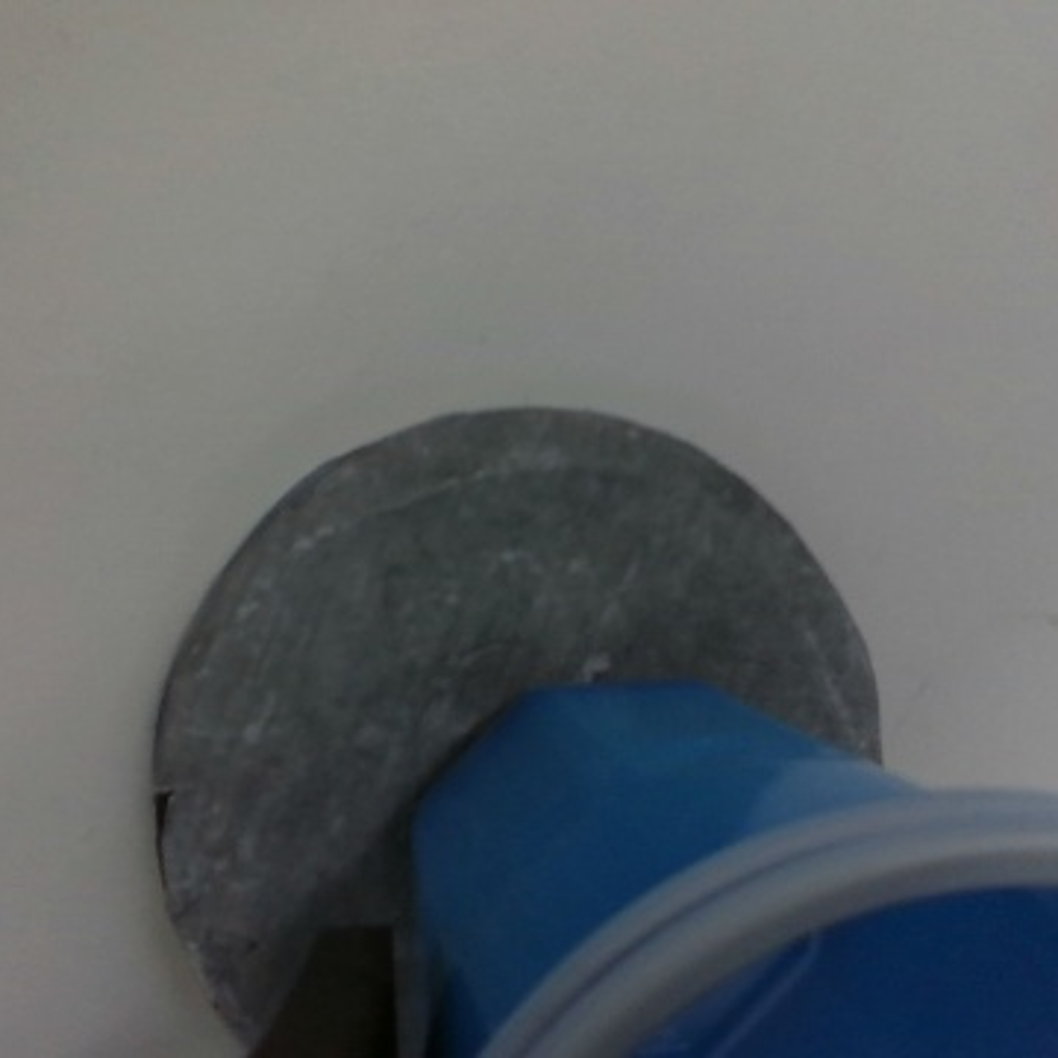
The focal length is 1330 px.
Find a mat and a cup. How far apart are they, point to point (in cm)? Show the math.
Mat: at (371, 648), depth ~ 15.8 cm
Cup: at (697, 853), depth ~ 14.1 cm
Gap across the image ~ 4.1 cm
Depth gap = 15.8 - 14.1 = 1.7 cm
Distance = sqrt(gap across the image**2 + depth gap**2) = sqrt(4.1**2 + 1.7**2) = 4.4 cm
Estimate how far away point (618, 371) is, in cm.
16.1
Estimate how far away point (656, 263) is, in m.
0.160
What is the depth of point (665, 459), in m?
0.159
